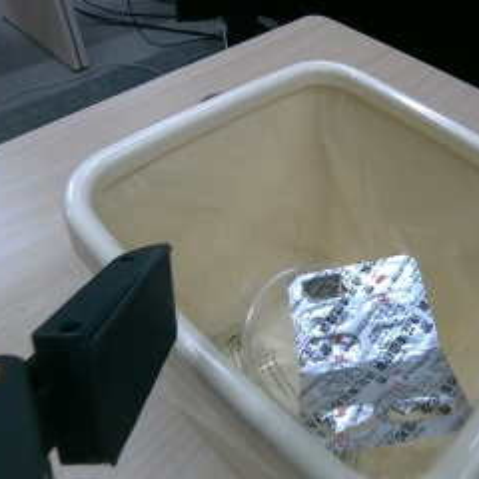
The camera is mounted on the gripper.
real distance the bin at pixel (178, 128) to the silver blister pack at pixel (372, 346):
117 millimetres
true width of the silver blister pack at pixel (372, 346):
56 millimetres
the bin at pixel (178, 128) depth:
173 millimetres
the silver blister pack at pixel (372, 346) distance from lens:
174 millimetres
